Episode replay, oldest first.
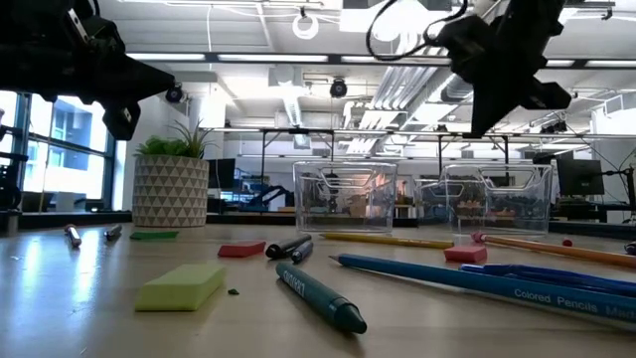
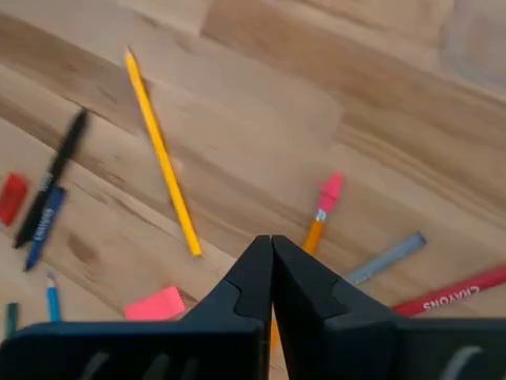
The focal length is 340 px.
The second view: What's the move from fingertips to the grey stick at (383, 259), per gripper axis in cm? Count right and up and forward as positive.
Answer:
[+8.1, -6.2, +9.5]
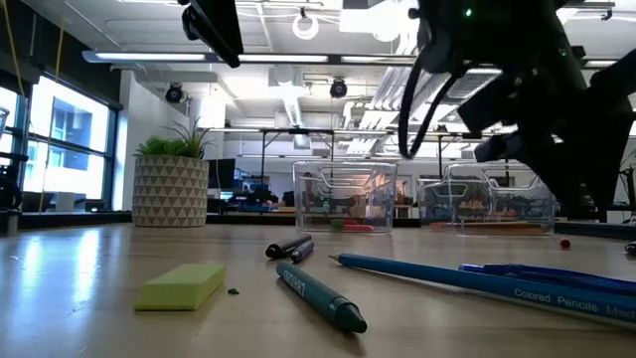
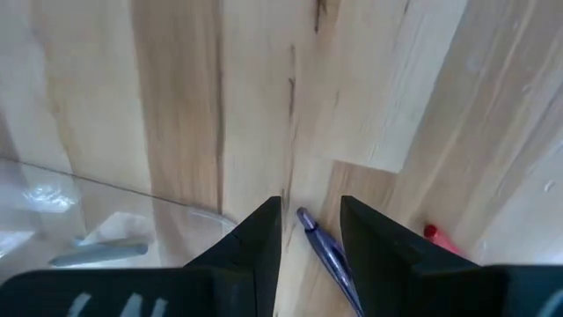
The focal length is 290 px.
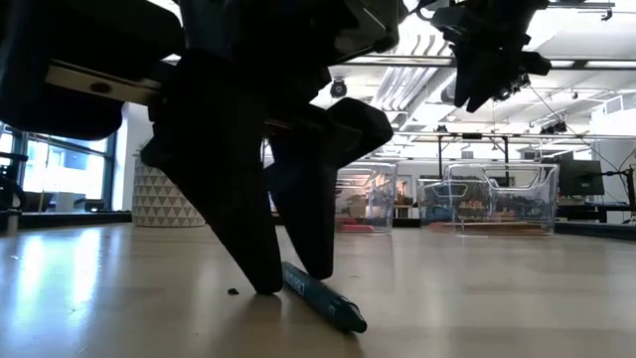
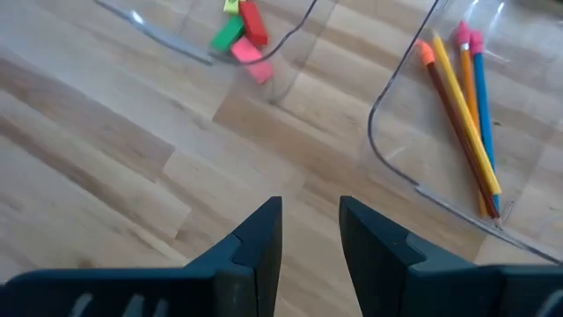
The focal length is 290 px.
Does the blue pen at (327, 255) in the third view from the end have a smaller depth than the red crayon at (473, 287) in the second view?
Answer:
Yep.
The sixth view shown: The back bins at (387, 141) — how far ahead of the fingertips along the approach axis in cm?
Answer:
18.1
